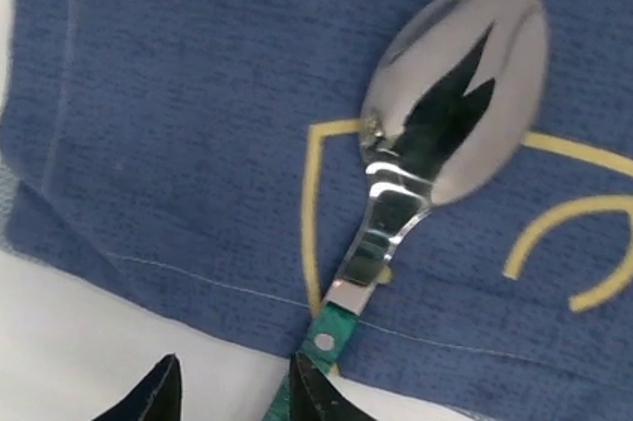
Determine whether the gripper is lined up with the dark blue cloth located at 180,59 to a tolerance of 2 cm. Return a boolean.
False
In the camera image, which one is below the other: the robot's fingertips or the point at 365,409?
The point at 365,409.
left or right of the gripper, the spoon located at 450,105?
Right.
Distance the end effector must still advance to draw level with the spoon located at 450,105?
Approx. 50 mm.
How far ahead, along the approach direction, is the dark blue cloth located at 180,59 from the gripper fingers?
Approx. 91 mm.
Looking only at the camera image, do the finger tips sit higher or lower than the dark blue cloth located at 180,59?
Lower.
